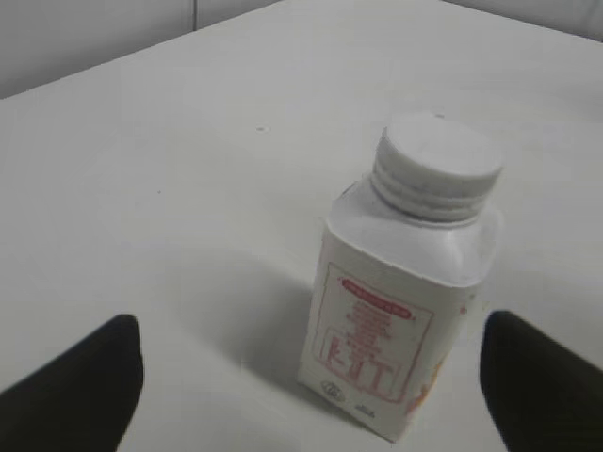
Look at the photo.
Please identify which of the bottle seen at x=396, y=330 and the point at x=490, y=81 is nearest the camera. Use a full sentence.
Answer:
Of the two, the bottle seen at x=396, y=330 and the point at x=490, y=81, the one nearest the camera is the bottle seen at x=396, y=330.
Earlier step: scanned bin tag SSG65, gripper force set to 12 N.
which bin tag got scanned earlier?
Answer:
The scanned bin tag was SSG65.
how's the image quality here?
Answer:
Slightly soft, dim greyish lighting
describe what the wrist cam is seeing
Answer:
A white capped bottle with red label text stands on a plain white surface, with two dark blurry gripper fingers at the lower edges.
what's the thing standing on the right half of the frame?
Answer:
It's a white plastic bottle with a screw cap and a label with red print.
